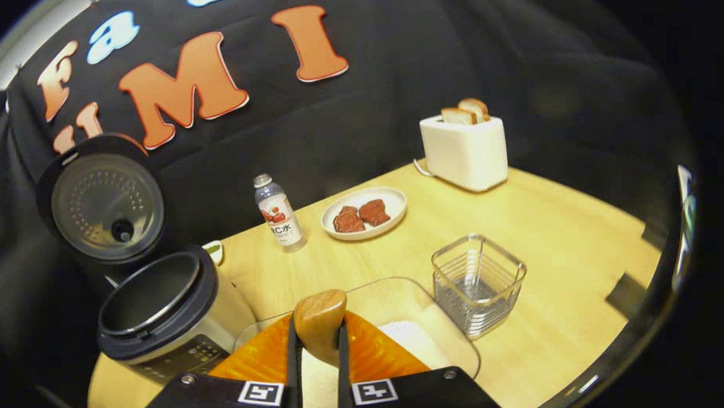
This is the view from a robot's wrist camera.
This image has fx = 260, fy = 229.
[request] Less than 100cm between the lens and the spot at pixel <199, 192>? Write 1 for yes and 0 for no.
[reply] 1
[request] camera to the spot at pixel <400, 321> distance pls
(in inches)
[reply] 11.7
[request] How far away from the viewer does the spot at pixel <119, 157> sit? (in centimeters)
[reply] 22.5
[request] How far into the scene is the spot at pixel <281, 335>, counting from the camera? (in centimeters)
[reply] 10.1
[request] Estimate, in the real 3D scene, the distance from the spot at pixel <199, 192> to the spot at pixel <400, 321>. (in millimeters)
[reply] 693
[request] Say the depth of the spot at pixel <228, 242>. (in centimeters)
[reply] 68.2
